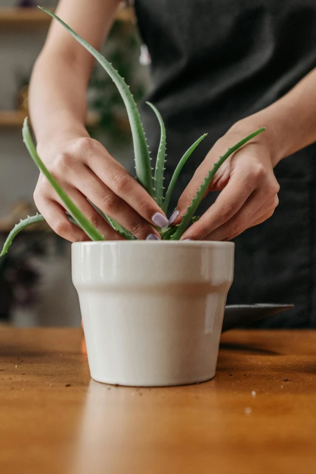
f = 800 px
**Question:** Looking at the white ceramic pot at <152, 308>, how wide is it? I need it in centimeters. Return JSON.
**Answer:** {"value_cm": 13.8}

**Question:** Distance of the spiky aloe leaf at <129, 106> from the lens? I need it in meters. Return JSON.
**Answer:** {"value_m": 0.787}

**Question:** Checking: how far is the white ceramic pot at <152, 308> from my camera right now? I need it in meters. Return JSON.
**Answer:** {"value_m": 0.751}

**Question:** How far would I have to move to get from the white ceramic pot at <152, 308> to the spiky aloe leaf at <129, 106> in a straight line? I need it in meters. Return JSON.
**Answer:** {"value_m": 0.200}

